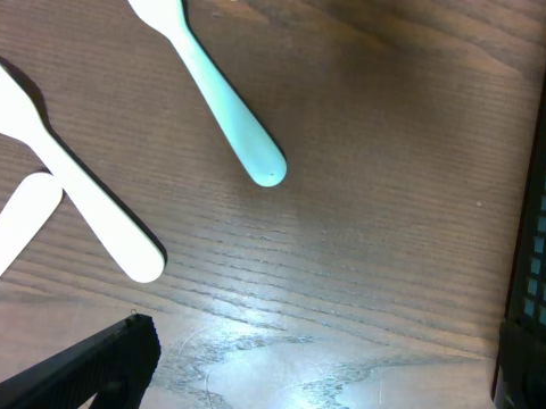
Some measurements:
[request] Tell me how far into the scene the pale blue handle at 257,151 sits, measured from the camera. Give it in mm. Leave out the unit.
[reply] 216
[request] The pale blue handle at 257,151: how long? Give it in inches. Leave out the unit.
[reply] 4.0
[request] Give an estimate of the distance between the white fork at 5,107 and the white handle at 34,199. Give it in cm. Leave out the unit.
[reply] 5.2
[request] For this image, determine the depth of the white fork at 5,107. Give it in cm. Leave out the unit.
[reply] 20.1
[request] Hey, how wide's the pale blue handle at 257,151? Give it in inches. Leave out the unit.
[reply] 0.7
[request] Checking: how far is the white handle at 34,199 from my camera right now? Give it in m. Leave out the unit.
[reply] 0.208
